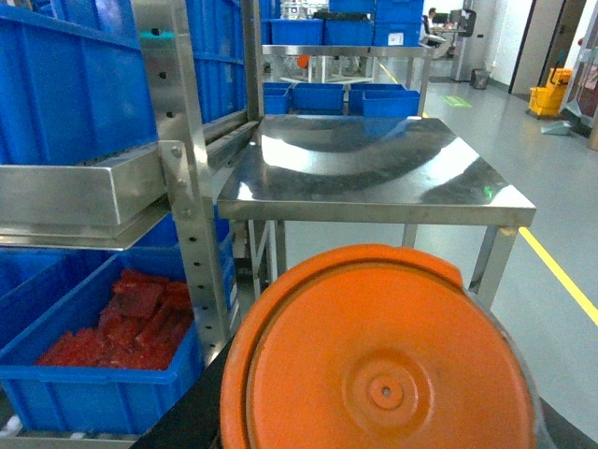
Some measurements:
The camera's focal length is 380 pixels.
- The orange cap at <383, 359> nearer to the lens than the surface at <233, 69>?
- Yes
